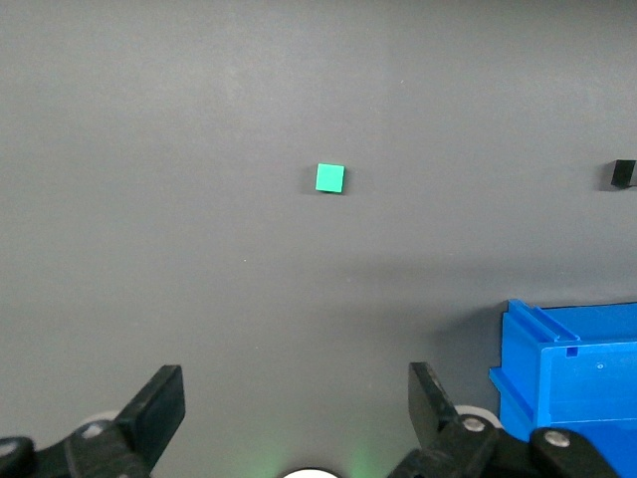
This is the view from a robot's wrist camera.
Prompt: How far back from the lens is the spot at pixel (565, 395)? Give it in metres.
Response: 0.621

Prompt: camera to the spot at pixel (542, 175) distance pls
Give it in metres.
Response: 0.547

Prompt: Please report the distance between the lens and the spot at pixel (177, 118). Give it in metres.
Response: 0.539

